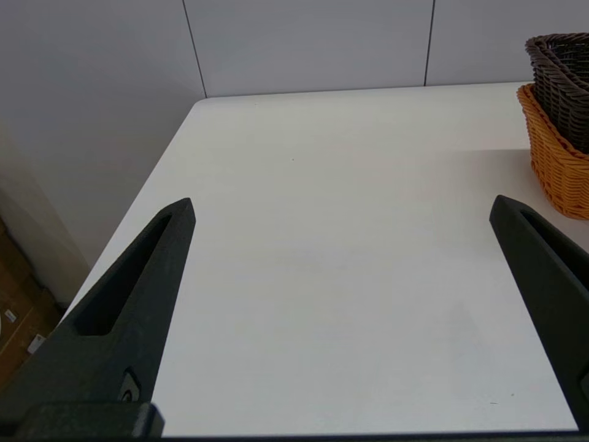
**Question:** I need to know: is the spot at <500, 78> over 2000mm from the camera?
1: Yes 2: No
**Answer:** 2

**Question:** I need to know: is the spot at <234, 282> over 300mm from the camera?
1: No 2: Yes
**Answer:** 2

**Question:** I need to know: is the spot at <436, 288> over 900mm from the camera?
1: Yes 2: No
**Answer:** 2

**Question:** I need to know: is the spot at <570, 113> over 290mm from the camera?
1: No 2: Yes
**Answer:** 2

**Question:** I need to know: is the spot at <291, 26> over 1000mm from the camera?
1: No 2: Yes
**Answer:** 1

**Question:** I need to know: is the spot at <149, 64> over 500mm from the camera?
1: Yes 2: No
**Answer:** 1

